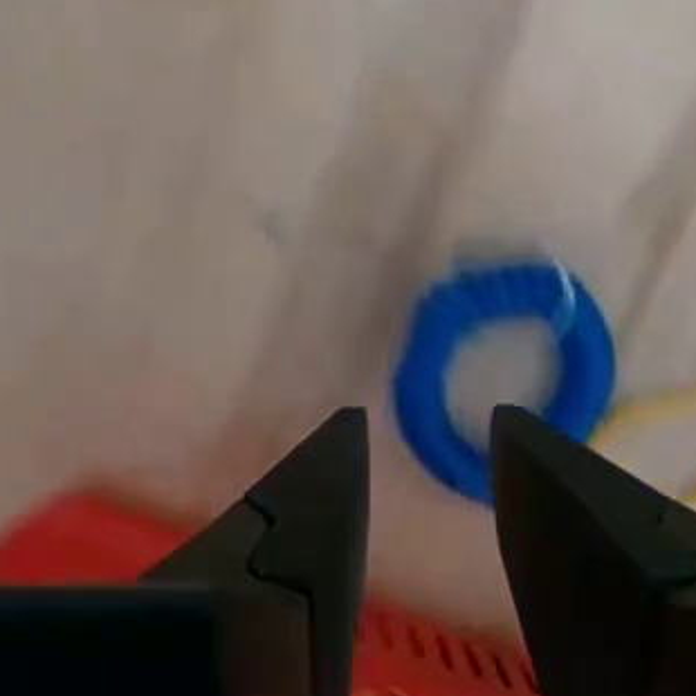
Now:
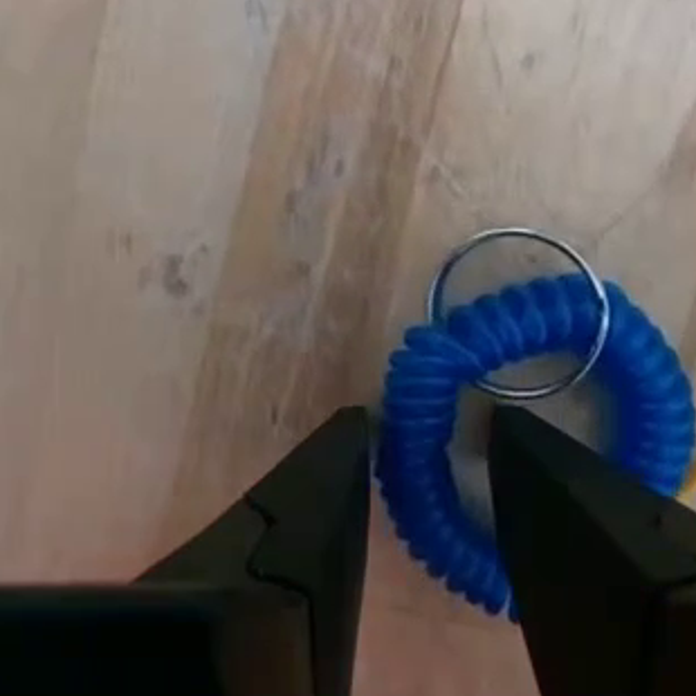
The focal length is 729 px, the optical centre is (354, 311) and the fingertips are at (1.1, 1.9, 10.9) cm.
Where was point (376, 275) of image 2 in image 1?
[415, 248]
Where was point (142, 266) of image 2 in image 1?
[251, 219]
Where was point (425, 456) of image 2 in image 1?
[428, 378]
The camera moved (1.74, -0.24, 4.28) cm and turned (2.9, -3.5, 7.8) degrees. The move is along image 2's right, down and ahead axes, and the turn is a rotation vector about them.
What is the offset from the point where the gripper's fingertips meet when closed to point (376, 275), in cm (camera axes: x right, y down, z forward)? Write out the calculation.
In image 1: (415, 248)
Lens distortion: small
Without the rotation = (415, 248) rotated by (-2.9, 3.5, -7.8) degrees = (453, 274)
Shift in x = 453 - 376 = 77 px
Pixels from centre = 453 - 354 = 99 px
Depth = (focal length · move right - pixels from centre · move ahead) / shift = (729 · 1.74 - 99 · 4.28) / 77 = (1268.46 - 423.72) / 77 = 844.74 / 77 = 11.0 cm
Right of the camera = (x - centre x) · depth / focal length = (376 - 354) · 11.0 / 729 = 0.3 cm
Down from the camera = (y - centre y) · depth / focal length = (275 - 311) · 11.0 / 729 = -0.5 cm
Offset = (right, down, depth) - fingertips = (0.3, -0.5, 11.0) - (1.1, 1.9, 10.9) = (-0.8, -2.4, 0.1) cm
Between the fingers? no
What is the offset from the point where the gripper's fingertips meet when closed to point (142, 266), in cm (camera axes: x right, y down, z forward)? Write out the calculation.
In image 1: (251, 219)
Lens distortion: small
Without the rotation = (251, 219) rotated by (-2.9, 3.5, -7.8) degrees = (287, 268)
Shift in x = 287 - 142 = 145 px
Pixels from centre = 287 - 354 = -67 px
Depth = (focal length · move right - pixels from centre · move ahead) / shift = (729 · 1.74 - (-67) · 4.28) / 145 = (1268.46 - (-286.76)) / 145 = 1555.22 / 145 = 10.7 cm
Right of the camera = (x - centre x) · depth / focal length = (142 - 354) · 10.7 / 729 = -3.1 cm
Down from the camera = (y - centre y) · depth / focal length = (266 - 311) · 10.7 / 729 = -0.7 cm
Offset = (right, down, depth) - fingertips = (-3.1, -0.7, 10.7) - (1.1, 1.9, 10.9) = (-4.2, -2.6, -0.2) cm
Between the fingers? no
